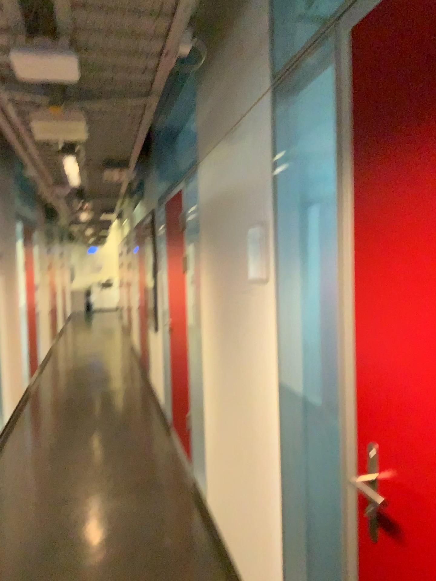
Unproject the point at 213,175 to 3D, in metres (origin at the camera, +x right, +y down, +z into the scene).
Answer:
(-0.02, -0.58, 2.57)

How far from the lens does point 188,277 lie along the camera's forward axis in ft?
11.3

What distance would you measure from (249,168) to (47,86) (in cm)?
87

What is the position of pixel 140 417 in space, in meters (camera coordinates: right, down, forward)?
(-0.77, 1.34, 4.86)

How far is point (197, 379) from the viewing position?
3.16m

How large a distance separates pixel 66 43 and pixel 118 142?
130cm

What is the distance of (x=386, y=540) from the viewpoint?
1.08m

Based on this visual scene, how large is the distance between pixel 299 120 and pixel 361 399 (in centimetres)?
98

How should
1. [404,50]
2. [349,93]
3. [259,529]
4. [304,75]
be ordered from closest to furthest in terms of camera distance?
1. [404,50]
2. [349,93]
3. [304,75]
4. [259,529]

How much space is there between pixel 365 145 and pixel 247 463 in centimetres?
151

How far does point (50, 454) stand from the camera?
3979mm

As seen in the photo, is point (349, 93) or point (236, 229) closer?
point (349, 93)

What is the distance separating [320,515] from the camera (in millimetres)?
1626

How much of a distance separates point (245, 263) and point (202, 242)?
3.04 ft

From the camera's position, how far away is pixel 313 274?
5.44 ft

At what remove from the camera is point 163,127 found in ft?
16.1

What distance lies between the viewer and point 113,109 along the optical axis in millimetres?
2379

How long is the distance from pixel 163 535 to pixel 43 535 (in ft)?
2.29

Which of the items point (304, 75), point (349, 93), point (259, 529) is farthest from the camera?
point (259, 529)

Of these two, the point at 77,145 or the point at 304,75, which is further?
the point at 77,145

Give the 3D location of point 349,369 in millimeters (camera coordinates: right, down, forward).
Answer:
(328, 213, 1199)

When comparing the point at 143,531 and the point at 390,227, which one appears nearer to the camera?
the point at 390,227

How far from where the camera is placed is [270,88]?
165cm
